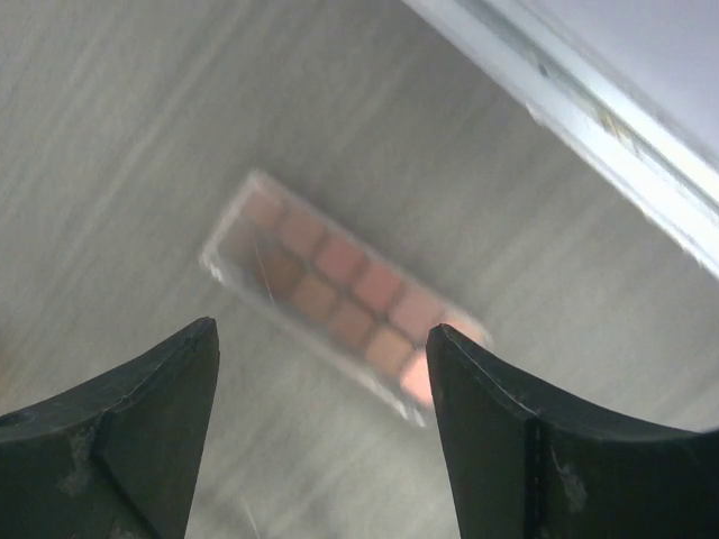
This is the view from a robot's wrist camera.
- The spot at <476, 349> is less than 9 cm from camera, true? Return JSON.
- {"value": false}
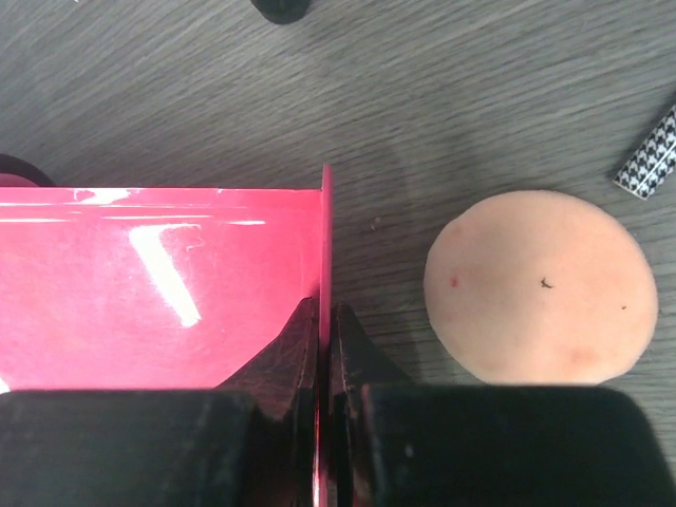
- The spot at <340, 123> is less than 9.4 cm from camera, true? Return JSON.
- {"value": false}
